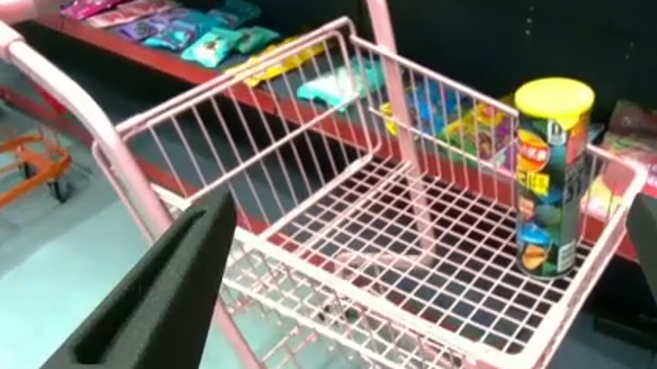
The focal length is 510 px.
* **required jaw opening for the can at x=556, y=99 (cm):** 6.7
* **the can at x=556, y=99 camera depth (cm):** 46.9
